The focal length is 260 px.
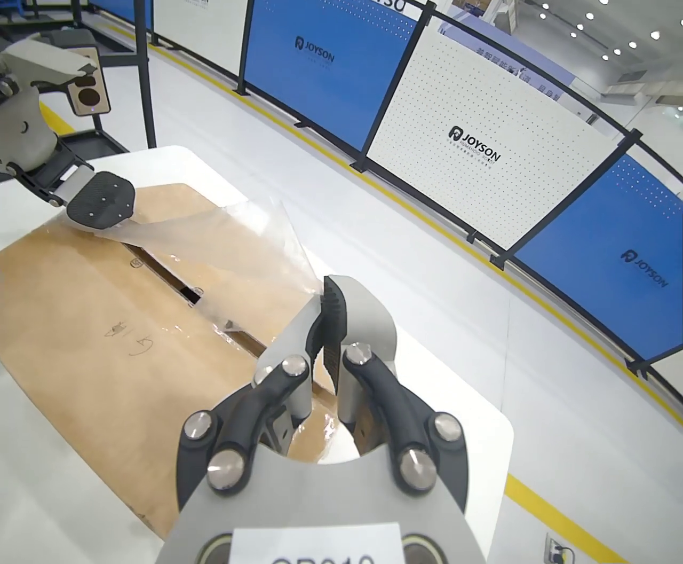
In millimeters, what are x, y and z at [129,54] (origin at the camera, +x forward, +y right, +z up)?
(537, -466, 508)

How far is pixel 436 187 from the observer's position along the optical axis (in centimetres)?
219.7

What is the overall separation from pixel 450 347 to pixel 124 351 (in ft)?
4.758

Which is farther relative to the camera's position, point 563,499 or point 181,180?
point 563,499

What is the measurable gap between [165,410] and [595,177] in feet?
8.115

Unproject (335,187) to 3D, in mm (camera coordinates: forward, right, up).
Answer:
(1968, 7, 681)

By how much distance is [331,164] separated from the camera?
2.164m

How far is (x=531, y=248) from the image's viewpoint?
80.28 inches

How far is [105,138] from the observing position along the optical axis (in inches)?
32.42

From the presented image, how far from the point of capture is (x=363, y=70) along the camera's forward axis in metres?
1.896

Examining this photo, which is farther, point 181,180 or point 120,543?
point 181,180

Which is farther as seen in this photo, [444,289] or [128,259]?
[444,289]

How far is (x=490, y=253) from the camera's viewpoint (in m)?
2.211

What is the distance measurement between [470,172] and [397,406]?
2.360 m

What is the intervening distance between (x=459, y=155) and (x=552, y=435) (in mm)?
1909

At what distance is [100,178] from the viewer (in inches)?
8.64

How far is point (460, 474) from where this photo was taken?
0.201ft

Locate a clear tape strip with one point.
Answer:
[212,235]
